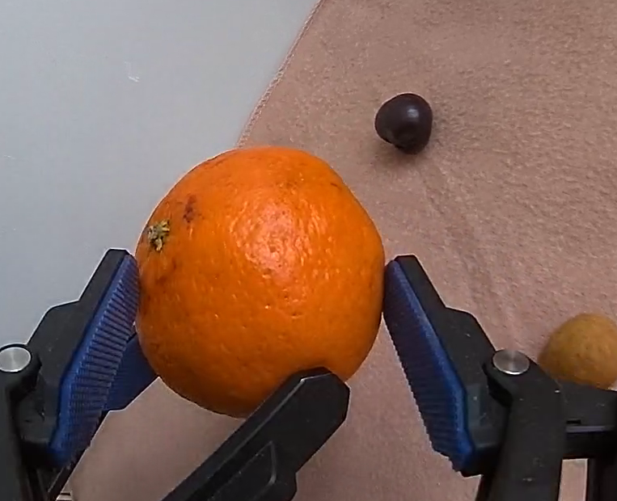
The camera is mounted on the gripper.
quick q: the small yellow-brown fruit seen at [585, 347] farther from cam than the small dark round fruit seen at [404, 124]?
No.
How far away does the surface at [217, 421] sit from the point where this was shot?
Looks like 22.0 centimetres.
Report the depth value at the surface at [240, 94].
25.0 centimetres or so.
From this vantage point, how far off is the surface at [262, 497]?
8.5 centimetres, roughly.
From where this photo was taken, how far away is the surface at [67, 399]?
Its depth is about 7.2 centimetres.
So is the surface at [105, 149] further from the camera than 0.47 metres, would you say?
No.
